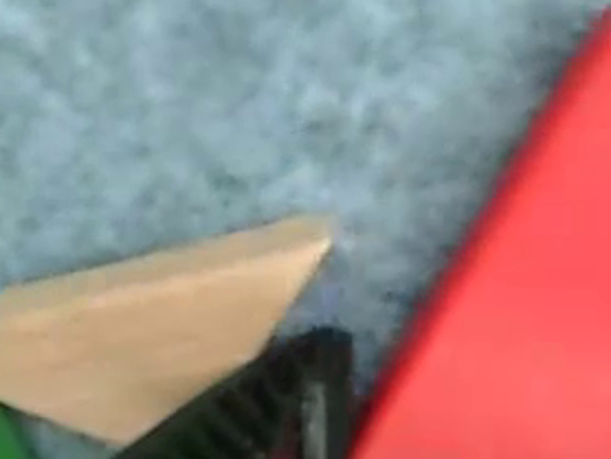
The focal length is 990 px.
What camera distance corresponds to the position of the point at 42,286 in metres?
0.11

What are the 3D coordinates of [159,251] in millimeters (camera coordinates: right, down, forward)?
(-16, 2, 113)

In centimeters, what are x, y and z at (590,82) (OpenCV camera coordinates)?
(2.7, -1.4, 9.0)

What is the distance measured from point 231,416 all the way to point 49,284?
2.6 centimetres

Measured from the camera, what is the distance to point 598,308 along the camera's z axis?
10.0 cm

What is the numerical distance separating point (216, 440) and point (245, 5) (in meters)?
0.04

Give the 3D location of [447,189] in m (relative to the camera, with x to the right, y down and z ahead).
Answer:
(0.015, -0.004, 0.106)

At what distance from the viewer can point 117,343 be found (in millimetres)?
109

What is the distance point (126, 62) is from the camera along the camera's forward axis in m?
0.10

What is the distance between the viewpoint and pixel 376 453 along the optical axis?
0.361 feet

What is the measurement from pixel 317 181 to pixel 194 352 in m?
0.02

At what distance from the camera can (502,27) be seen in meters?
0.10

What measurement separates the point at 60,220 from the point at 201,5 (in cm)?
3.0

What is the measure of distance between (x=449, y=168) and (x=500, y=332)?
0.02 m

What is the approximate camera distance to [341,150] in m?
0.11

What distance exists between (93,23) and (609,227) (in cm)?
5.6

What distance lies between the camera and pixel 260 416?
10.4cm

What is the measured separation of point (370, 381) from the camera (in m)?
0.12
